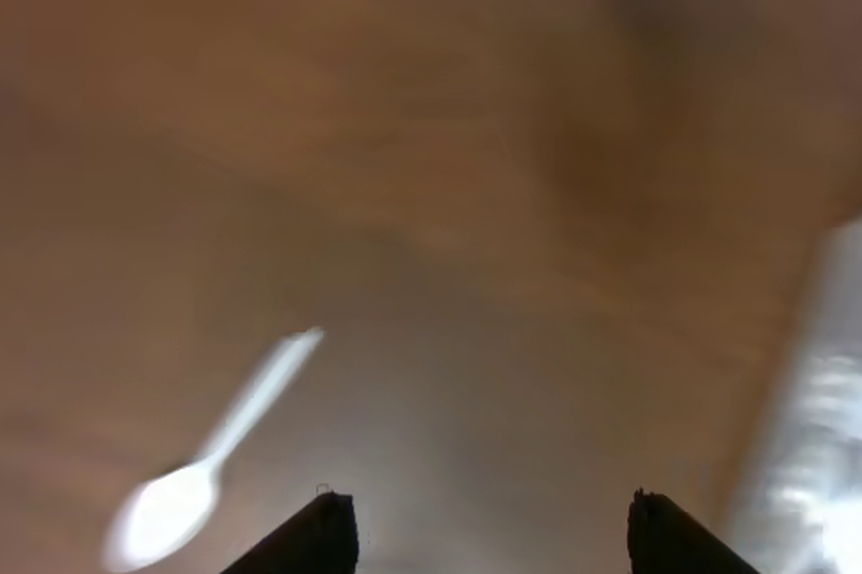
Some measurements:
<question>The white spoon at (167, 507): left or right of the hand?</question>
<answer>left</answer>
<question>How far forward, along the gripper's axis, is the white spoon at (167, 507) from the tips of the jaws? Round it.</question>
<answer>20cm</answer>
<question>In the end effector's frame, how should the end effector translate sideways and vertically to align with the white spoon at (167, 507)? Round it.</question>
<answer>left 20cm, then down 19cm</answer>
